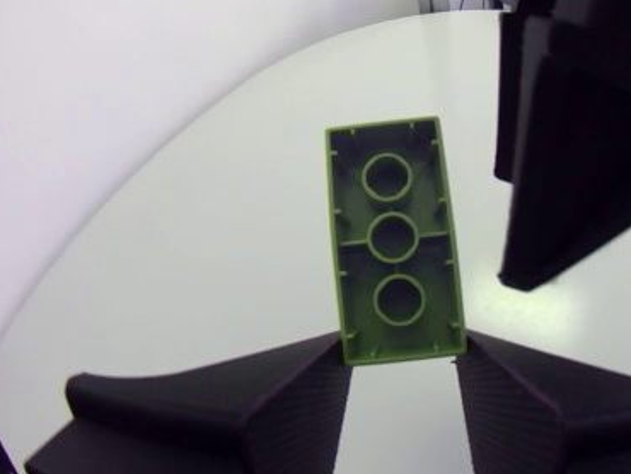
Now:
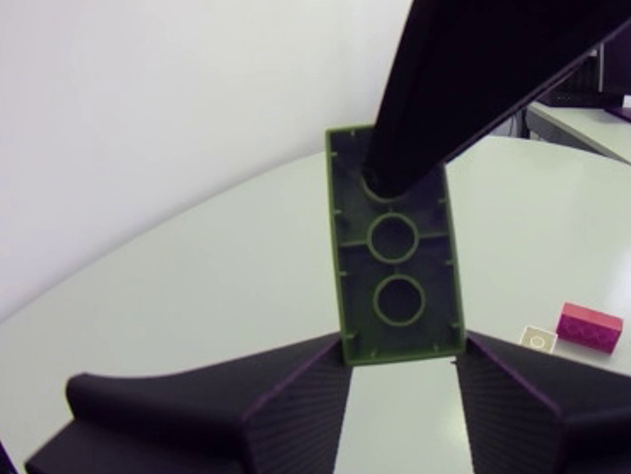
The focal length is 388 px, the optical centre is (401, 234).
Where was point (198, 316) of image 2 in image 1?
[198, 249]
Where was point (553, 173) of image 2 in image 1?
hidden
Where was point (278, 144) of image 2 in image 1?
[245, 56]
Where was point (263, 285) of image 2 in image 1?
[258, 200]
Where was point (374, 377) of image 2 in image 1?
hidden
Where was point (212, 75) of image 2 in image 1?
[162, 6]
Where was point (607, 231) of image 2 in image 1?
hidden
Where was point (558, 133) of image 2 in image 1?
hidden
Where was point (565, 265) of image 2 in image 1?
hidden
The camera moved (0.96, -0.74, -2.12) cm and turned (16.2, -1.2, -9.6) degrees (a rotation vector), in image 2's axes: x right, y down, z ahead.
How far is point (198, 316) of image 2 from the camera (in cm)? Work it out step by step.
In image 1: (198, 249)
Lens distortion: too large to triangulate
Depth ≈ 38.3 cm
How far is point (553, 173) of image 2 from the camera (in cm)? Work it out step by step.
In image 1: hidden, so can't triangulate
Depth ≈ 69.7 cm
